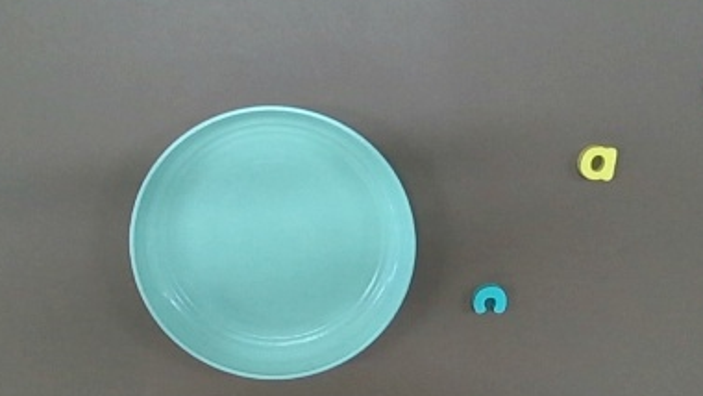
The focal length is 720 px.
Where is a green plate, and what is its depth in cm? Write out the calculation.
Pixel: (272, 226)
Edge pixels: (130, 243), (415, 243)
Size in the image = 415 - 130 = 285 px
Actual size ≈ 19.7 cm
Depth = focal length * actual size / size in the image = 720 * 19.7 / 285 = 49.8 cm
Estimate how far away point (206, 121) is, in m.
0.50
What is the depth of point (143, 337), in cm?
53.5
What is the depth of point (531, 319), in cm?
54.1
